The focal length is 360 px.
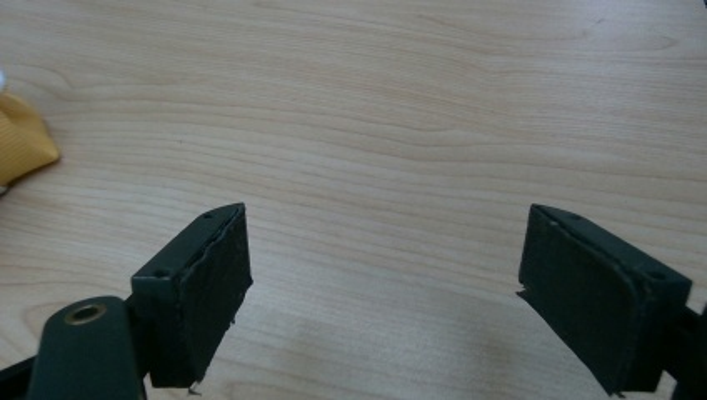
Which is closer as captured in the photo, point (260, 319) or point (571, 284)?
point (571, 284)

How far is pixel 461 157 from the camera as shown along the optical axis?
162mm

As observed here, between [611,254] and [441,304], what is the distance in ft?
0.220

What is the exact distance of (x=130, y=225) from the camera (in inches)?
6.15

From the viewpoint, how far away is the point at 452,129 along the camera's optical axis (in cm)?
17.1

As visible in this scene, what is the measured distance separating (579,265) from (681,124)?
0.142 metres

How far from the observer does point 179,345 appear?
0.212ft

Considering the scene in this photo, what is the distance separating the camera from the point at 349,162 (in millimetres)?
166

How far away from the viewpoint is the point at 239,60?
0.217m

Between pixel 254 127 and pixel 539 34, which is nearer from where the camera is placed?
pixel 254 127

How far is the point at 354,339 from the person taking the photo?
4.80 inches

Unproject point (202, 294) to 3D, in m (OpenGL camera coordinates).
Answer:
(-0.029, -0.018, -0.070)

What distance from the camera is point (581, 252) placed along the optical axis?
73 millimetres

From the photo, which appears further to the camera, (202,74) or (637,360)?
(202,74)

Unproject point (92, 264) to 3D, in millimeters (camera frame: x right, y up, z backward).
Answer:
(-106, -26, -147)

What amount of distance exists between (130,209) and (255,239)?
6.3cm

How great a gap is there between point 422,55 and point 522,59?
0.176 ft
